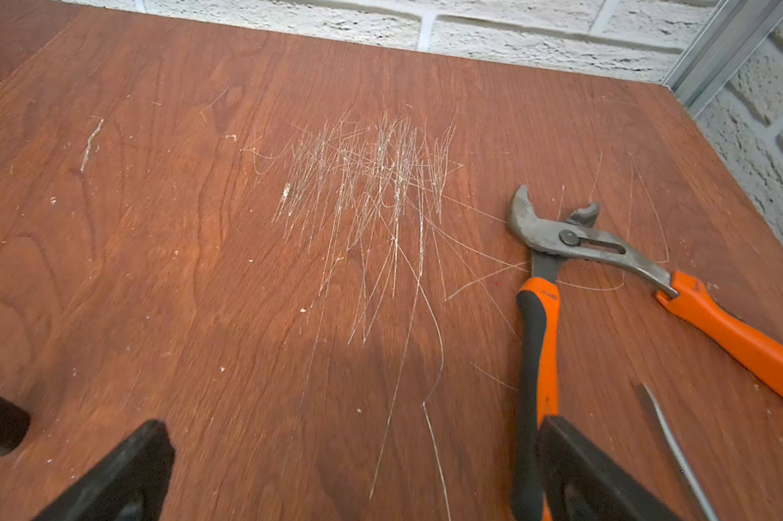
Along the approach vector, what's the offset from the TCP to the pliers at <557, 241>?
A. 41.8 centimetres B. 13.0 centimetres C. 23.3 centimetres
B.
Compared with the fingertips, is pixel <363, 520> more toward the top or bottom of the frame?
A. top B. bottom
B.
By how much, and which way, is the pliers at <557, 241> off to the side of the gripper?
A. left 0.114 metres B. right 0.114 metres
B.
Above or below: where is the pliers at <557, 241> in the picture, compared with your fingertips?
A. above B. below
A.
